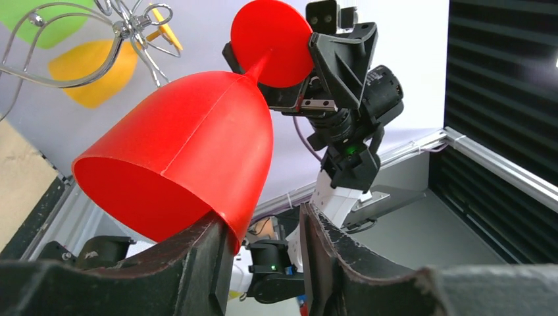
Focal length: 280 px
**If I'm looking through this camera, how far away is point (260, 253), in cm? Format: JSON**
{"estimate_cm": 49.2}

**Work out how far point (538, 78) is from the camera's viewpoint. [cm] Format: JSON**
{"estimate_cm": 157.4}

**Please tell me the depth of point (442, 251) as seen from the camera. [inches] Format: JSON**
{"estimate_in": 99.1}

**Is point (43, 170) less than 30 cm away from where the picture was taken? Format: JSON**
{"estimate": false}

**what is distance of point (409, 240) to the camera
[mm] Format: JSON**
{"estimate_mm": 2639}

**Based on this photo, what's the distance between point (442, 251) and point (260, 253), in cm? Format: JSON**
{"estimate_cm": 258.4}

